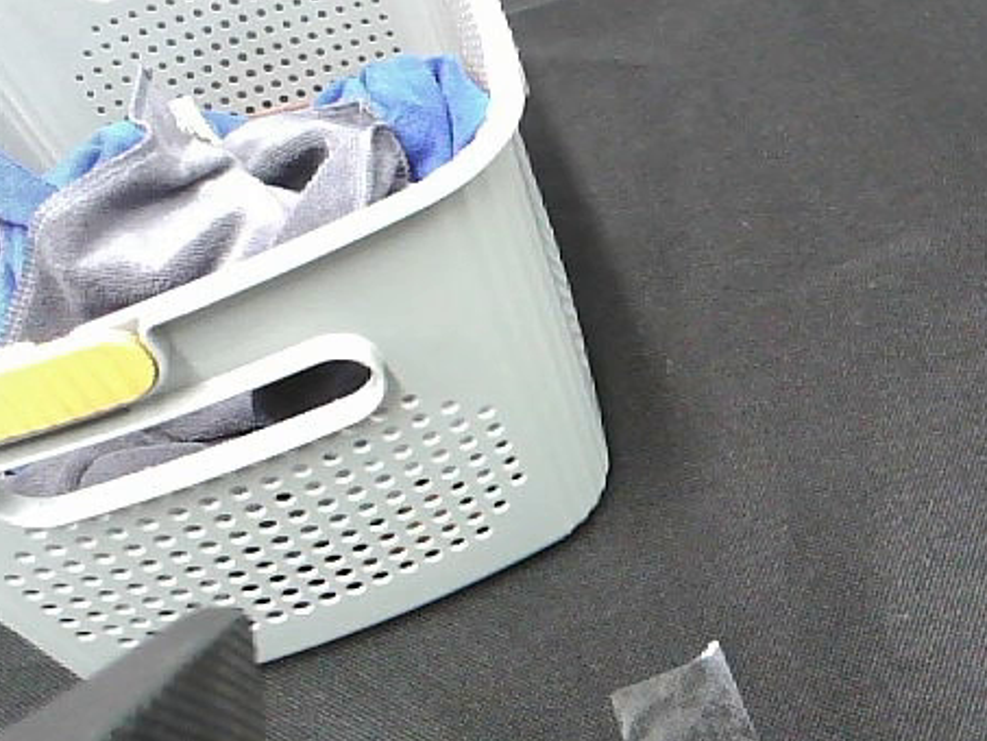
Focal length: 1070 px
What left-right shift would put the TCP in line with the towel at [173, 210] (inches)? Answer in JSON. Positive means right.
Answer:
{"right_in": -7.1}
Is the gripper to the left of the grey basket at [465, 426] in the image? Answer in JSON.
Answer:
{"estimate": false}
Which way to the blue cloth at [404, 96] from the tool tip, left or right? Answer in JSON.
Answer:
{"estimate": "left"}
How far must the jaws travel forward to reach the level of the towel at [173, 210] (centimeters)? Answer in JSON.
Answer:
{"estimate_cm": 32.5}
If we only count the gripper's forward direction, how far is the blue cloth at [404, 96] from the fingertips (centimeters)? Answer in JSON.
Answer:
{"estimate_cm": 43.4}
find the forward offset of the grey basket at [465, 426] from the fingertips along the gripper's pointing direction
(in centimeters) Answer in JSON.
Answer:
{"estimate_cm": 23.4}
